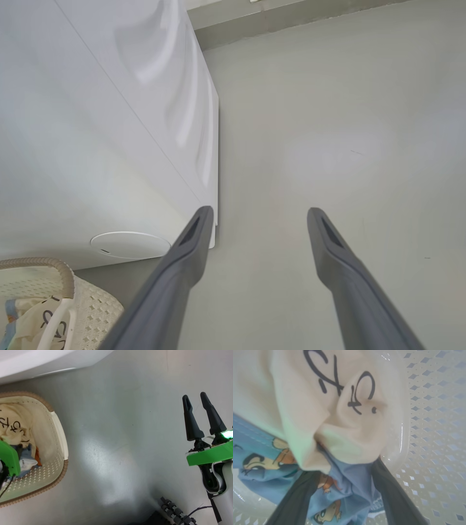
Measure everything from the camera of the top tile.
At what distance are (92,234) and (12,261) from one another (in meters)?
0.130

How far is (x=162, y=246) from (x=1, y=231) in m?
0.197

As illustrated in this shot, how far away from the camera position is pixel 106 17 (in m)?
0.202

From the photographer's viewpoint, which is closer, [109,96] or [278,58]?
[109,96]

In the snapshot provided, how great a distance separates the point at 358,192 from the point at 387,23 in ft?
1.604

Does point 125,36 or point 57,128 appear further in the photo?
point 125,36

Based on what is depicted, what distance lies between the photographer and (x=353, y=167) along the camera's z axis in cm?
38.0

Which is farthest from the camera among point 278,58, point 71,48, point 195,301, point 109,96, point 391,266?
point 278,58

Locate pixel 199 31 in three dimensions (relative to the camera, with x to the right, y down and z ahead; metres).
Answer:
(-0.091, -0.394, 0.663)

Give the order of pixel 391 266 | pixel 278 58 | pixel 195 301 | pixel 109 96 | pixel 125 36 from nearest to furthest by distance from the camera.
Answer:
pixel 109 96, pixel 125 36, pixel 391 266, pixel 195 301, pixel 278 58

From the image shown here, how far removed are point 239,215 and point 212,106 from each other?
9.11 inches

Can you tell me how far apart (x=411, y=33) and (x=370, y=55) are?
121 millimetres

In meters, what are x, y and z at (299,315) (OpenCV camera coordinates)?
(0.086, 0.178, 0.297)

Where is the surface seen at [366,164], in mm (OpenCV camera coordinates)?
(219, -17, 376)

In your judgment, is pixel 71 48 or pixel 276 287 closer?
pixel 71 48

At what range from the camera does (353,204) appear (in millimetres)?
347

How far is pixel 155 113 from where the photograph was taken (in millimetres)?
256

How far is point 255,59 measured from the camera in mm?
617

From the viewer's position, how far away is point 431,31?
1.630 ft

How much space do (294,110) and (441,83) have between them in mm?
280

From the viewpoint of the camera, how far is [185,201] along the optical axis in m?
0.289

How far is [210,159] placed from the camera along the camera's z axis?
416mm

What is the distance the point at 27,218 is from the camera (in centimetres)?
28.6
